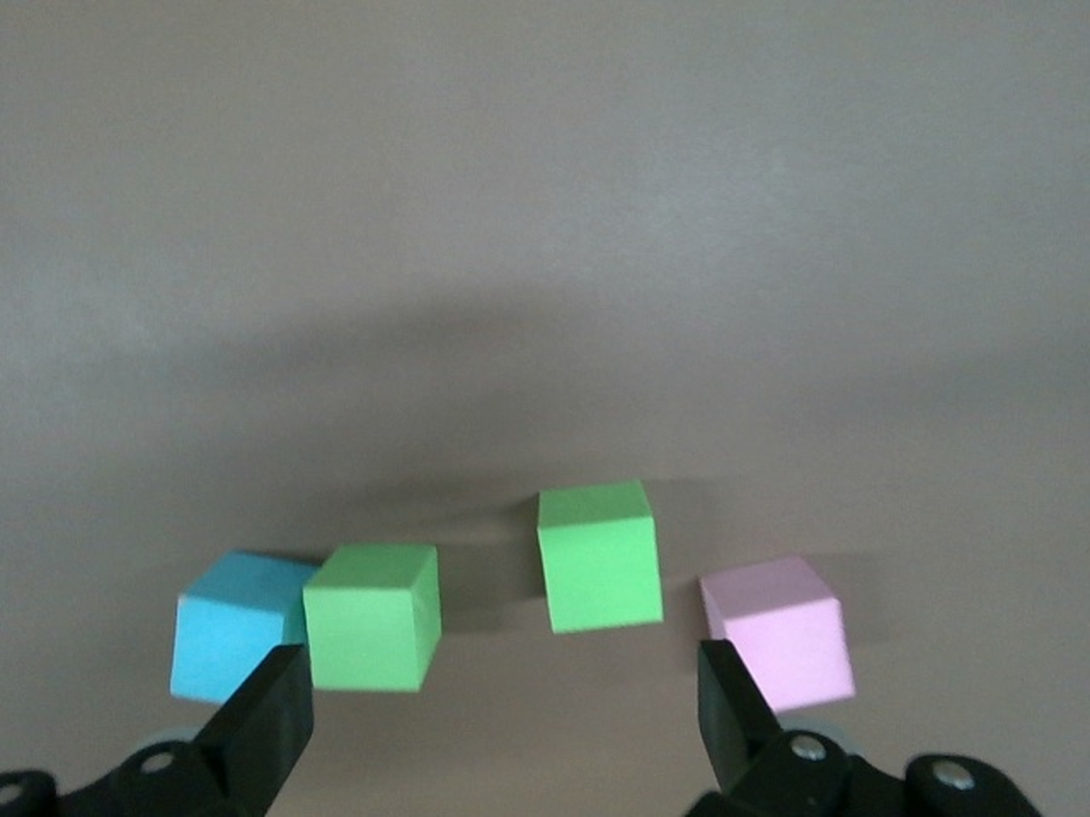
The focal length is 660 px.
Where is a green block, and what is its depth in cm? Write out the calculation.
Position in the image: (372, 596)
Edge pixels: (372, 545), (372, 690)
Span in pixels = 690 - 545 = 145 px
True span ≈ 8.1 cm
Depth = focal length * true span / span in pixels = 660 * 8.1 / 145 = 36.9 cm
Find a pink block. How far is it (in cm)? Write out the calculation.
Position in the image: (774, 608)
Edge pixels: (763, 564), (793, 707)
Span in pixels = sqrt((793 - 763)^2 + (707 - 564)^2) = 146 px
True span ≈ 8.0 cm
Depth = focal length * true span / span in pixels = 660 * 8.0 / 146 = 36.2 cm
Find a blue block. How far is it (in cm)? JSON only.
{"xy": [240, 611], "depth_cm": 35.4}
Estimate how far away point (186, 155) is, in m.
0.363
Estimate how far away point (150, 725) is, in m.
0.437
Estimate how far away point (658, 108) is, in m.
0.354
